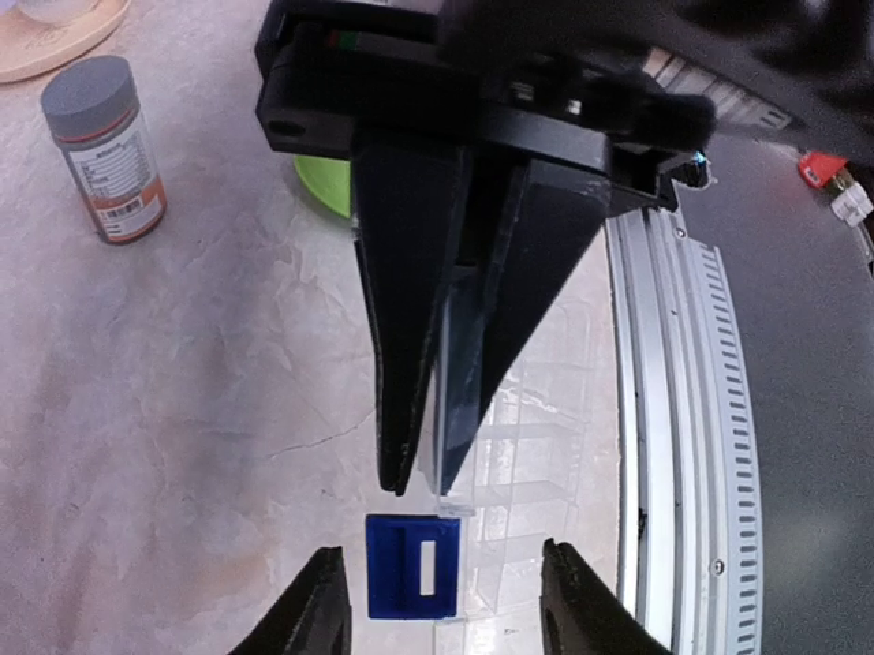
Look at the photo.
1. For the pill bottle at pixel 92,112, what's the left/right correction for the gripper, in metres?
0.164 left
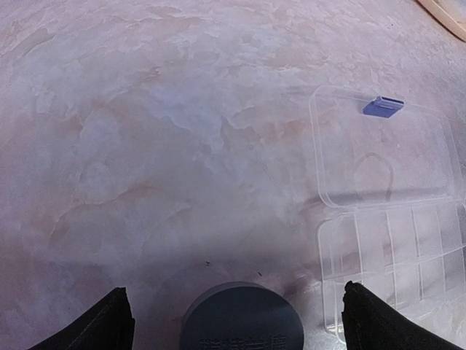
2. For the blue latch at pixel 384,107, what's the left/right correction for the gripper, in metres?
0.104 right
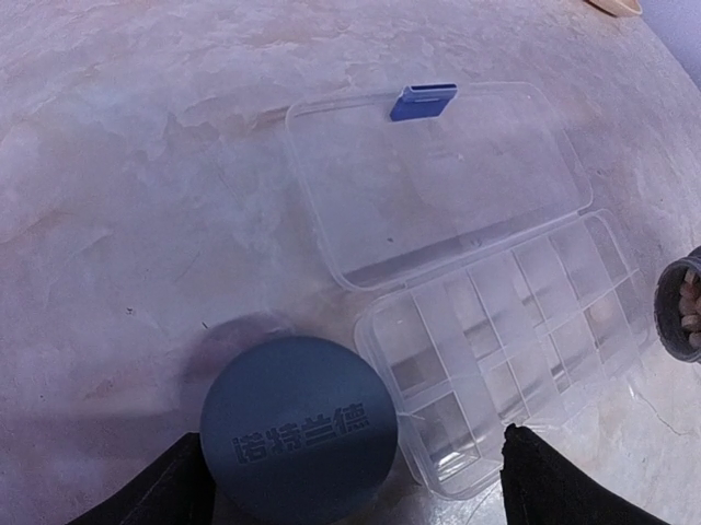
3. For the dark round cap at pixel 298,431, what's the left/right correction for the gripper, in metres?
0.014 left
